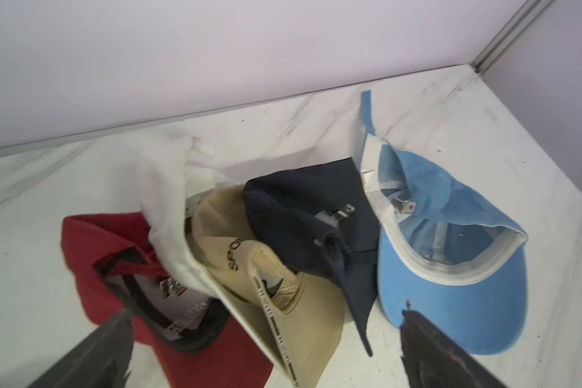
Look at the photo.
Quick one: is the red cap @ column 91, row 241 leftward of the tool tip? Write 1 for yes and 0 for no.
1
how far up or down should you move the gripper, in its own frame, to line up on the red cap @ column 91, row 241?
down by 64 millimeters
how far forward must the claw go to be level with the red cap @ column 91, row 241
120 millimeters
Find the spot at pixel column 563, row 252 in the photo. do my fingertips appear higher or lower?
lower
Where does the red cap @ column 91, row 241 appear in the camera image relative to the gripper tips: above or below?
above
